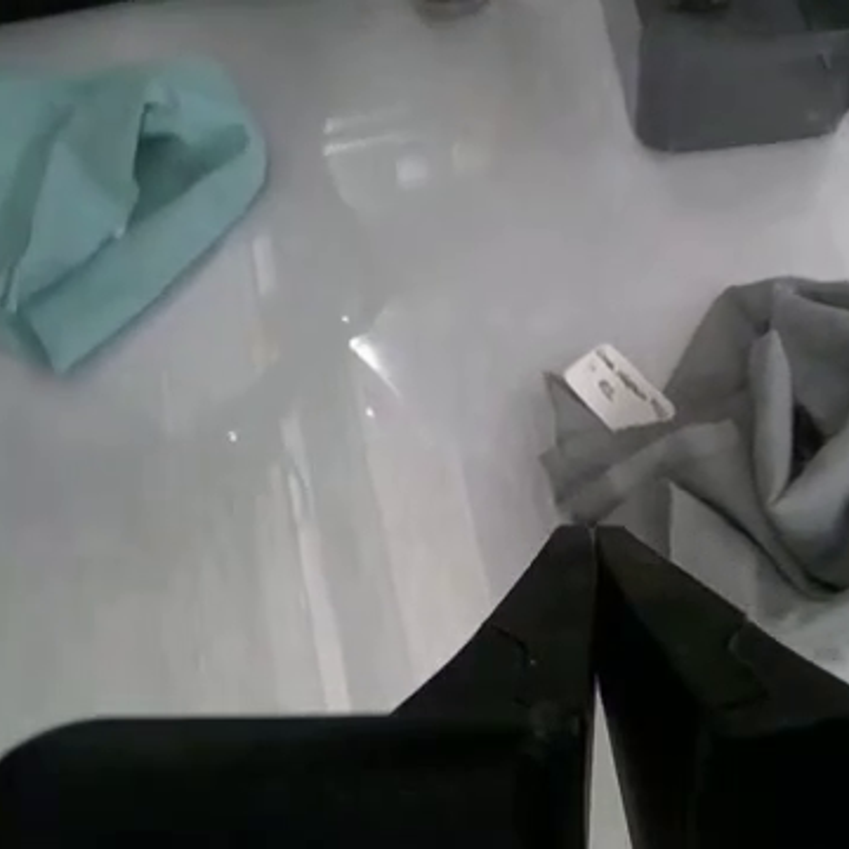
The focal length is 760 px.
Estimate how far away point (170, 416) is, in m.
0.382
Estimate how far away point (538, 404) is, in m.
0.382
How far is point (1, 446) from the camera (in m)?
0.377
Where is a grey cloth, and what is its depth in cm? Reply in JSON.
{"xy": [781, 486], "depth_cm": 29.2}
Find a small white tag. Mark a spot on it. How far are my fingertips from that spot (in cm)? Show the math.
Where the fingertips would meet: at (600, 556), depth: about 10.9 cm
Small white tag: at (619, 392), depth: about 36.9 cm
Ahead = object depth - fingertip depth = 36.9 - 10.9 = 26.0 cm
Right of the fingertips: about 3.4 cm
Down from the fingertips: about -3.5 cm
Total distance = sqrt(ahead^2 + right^2 + down^2) = sqrt(26.0^2 + 3.4^2 + (-3.5)^2) = 26.5 cm
